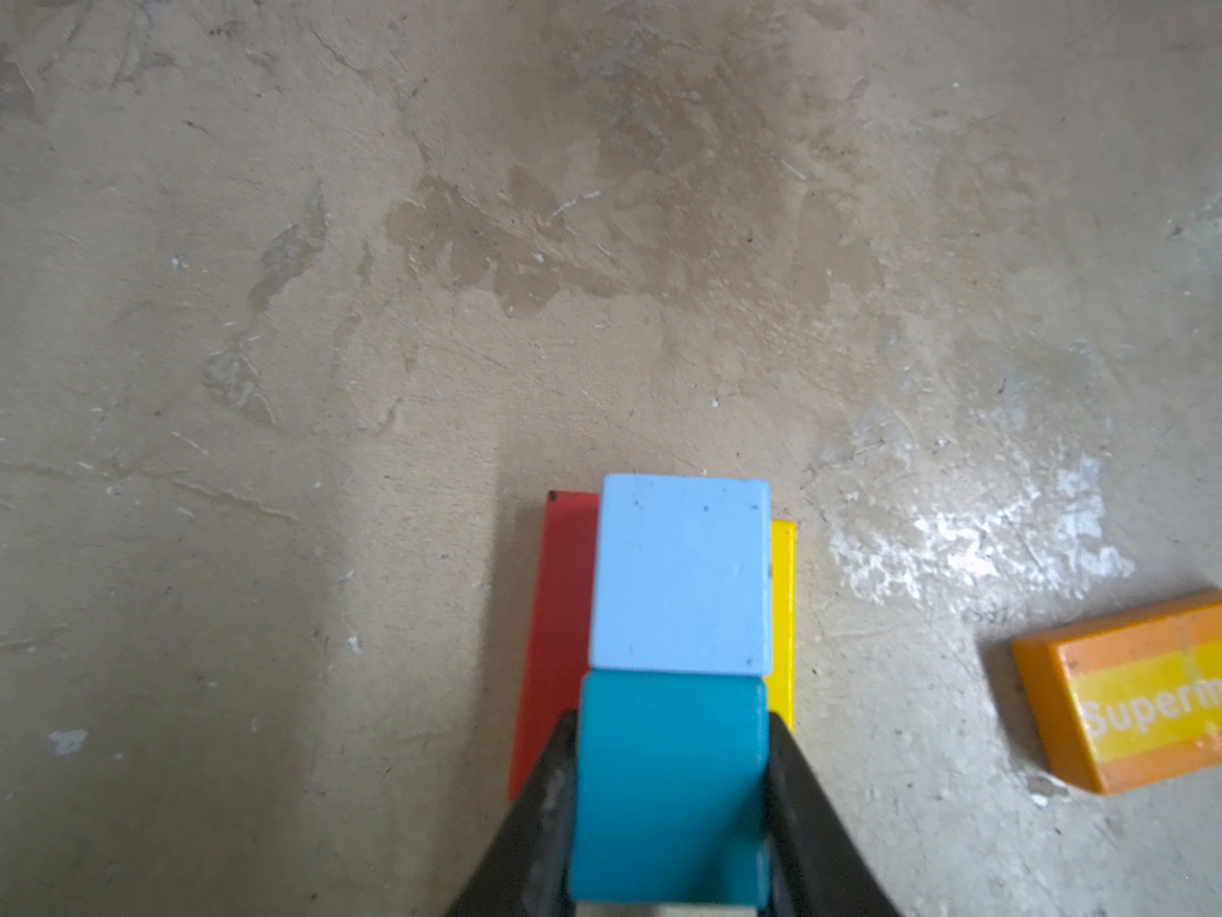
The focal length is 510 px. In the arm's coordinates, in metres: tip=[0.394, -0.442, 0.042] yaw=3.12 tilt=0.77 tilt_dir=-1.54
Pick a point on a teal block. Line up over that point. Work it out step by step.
Teal block: pixel (668, 794)
Where the gripper would land: (663, 749)
Error right in the image ~ 0.002 m
Error up in the image ~ -0.002 m
Image right, in the arm's axes = (cos(yaw), sin(yaw)) = (cos(3.12), sin(3.12)) = (-1.000, 0.022)
Image up, in the arm's axes = (-sin(yaw), cos(yaw)) = (-0.022, -1.000)
Move = error right * image right + error up * image up = 0.002 * (-1.000, 0.022) + (-0.002) * (-0.022, -1.000) = (-0.002, 0.002) m
Target = tip + move = (0.394, -0.442) + (-0.002, 0.002) = (0.392, -0.440) m
Distance to move = sqrt((-0.002)**2 + 0.002**2) = 0.003 m
Lined up before the move (within 0.02 m)? 0.003 < 0.02, so yes
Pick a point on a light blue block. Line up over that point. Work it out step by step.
Light blue block: pixel (683, 572)
Where the gripper would land: (663, 749)
Error right in the image ~ 0.004 m
Error up in the image ~ 0.028 m
Image right, in the arm's axes = (cos(yaw), sin(yaw)) = (cos(3.12), sin(3.12)) = (-1.000, 0.022)
Image up, in the arm's axes = (-sin(yaw), cos(yaw)) = (-0.022, -1.000)
Move = error right * image right + error up * image up = 0.004 * (-1.000, 0.022) + 0.028 * (-0.022, -1.000) = (-0.005, -0.028) m
Target = tip + move = (0.394, -0.442) + (-0.005, -0.028) = (0.389, -0.470) m
Distance to move = sqrt((-0.005)**2 + (-0.028)**2) = 0.028 m
Lined up before the move (within 0.02 m)? 0.028 >= 0.02, so no
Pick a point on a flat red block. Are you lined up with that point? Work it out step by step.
Flat red block: pixel (561, 636)
Where the gripper would land: (663, 749)
Error right in the image ~ -0.022 m
Error up in the image ~ 0.019 m
Image right, in the arm's axes = (cos(yaw), sin(yaw)) = (cos(3.12), sin(3.12)) = (-1.000, 0.022)
Image up, in the arm's axes = (-sin(yaw), cos(yaw)) = (-0.022, -1.000)
Move = error right * image right + error up * image up = -0.022 * (-1.000, 0.022) + 0.019 * (-0.022, -1.000) = (0.022, -0.019) m
Target = tip + move = (0.394, -0.442) + (0.022, -0.019) = (0.416, -0.461) m
Distance to move = sqrt(0.022**2 + (-0.019)**2) = 0.029 m
Lined up (within 0.02 m)? 0.029 >= 0.02, so no
